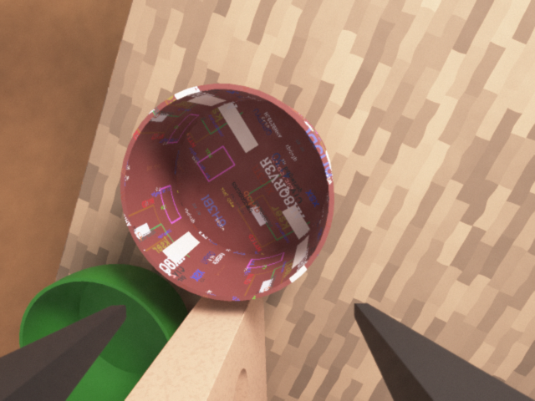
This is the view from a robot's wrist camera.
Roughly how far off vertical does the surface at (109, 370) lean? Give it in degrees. 26°
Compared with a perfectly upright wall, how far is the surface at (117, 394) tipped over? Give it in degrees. 14°
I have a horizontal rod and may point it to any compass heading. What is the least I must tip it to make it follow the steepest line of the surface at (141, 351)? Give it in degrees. 0°
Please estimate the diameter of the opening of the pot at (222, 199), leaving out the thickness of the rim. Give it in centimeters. 11.8 centimeters
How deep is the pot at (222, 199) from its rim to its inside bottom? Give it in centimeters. 7.2 centimeters
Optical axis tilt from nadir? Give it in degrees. 15°
